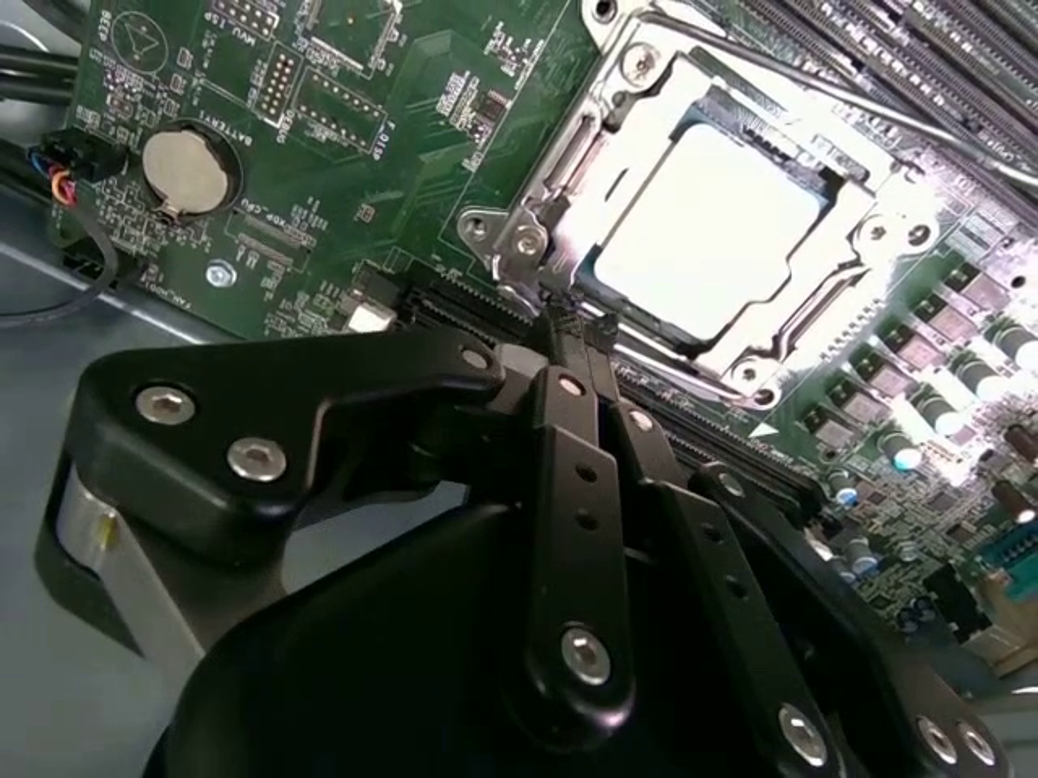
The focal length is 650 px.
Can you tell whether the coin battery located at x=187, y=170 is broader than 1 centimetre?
yes
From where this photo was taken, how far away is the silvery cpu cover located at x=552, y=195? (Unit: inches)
5.9 inches
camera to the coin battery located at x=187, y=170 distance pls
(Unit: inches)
5.9 inches
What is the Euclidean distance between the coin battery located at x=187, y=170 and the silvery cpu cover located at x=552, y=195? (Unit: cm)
8.6 centimetres
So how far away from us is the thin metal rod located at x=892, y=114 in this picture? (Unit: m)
0.142 metres
